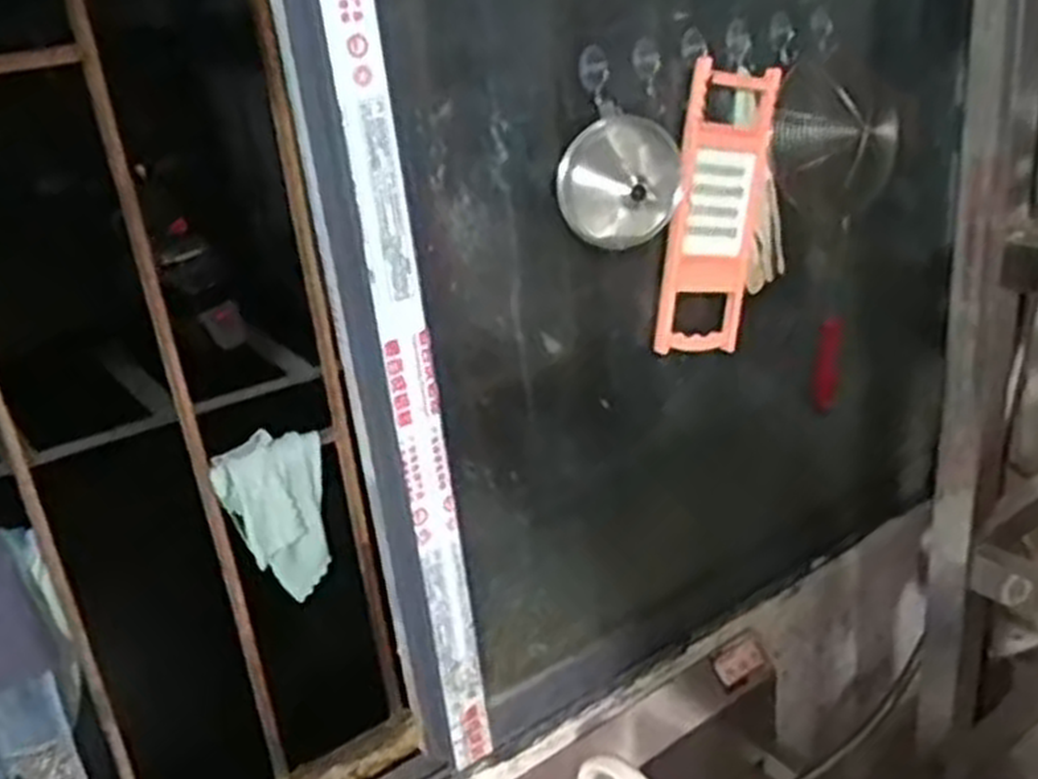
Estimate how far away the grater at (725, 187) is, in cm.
94.8
